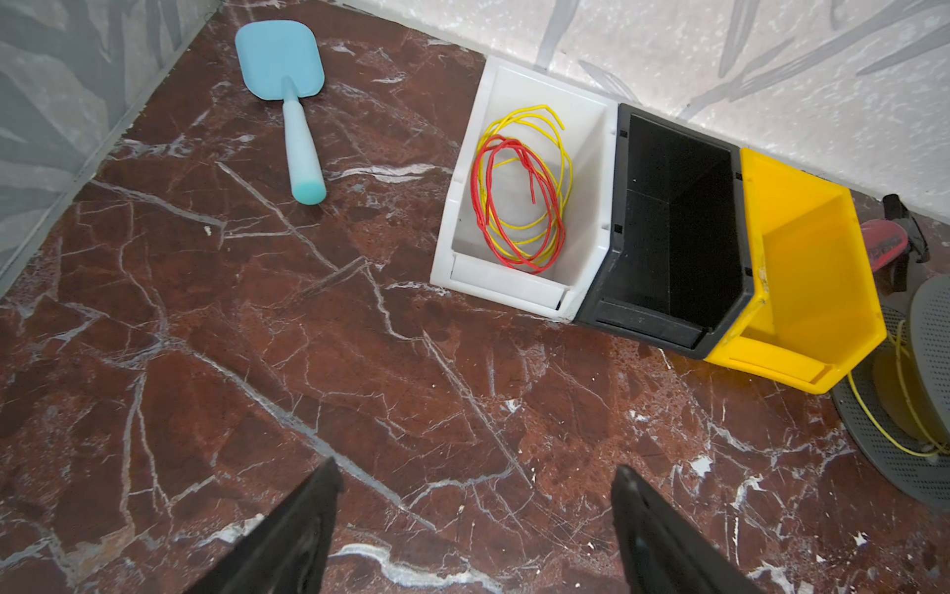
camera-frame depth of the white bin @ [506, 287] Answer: 26.3 cm or so.
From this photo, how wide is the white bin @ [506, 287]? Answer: The white bin @ [506, 287]: about 12.0 cm.
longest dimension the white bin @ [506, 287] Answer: Roughly 18.6 cm.
